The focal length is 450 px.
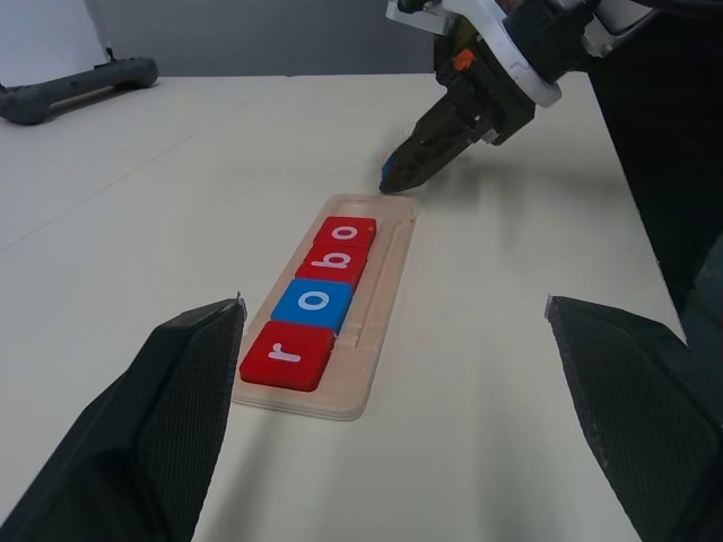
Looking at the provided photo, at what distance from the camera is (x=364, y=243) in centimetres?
27.8

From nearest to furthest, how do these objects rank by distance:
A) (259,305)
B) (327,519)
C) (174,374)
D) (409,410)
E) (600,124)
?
(174,374) → (327,519) → (409,410) → (259,305) → (600,124)

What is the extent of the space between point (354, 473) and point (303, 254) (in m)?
0.154

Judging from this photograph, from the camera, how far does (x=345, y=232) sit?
0.953 feet

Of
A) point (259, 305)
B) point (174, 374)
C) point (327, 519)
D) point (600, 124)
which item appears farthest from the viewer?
point (600, 124)

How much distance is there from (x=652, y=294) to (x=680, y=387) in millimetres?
207

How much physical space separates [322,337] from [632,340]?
0.154 m

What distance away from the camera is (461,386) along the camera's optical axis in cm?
19.6

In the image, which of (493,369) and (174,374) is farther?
(493,369)

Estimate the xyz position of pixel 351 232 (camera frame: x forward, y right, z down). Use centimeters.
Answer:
(29.0, -0.7, -2.4)

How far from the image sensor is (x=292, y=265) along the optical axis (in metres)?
0.278

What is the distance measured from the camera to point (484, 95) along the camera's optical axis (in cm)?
27.2

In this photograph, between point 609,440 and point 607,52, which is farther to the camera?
point 607,52

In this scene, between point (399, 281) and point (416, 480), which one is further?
point (399, 281)

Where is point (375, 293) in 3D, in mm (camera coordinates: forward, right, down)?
(248, 7, 13)

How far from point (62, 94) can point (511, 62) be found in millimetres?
643

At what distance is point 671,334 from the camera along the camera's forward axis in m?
0.075

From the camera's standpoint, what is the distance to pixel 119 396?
6.4 centimetres

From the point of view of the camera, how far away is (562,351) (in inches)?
3.87

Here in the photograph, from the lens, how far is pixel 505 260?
0.272 m

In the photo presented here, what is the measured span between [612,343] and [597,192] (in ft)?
0.946

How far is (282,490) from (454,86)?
0.790ft

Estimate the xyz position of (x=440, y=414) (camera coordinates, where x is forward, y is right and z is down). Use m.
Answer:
(0.185, 0.032, 0.060)
